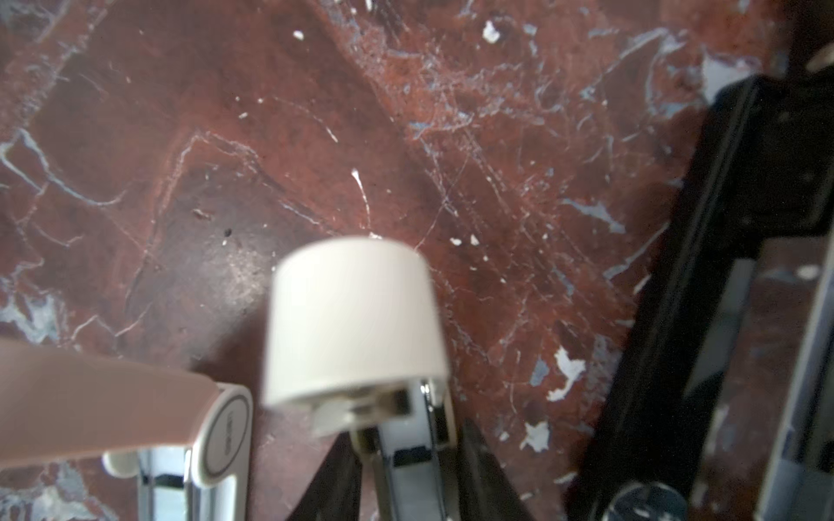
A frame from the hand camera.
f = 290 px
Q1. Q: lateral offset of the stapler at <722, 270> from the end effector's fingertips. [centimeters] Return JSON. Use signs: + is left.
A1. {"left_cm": -9.5}

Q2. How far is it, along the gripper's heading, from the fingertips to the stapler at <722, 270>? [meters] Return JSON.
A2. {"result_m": 0.014}

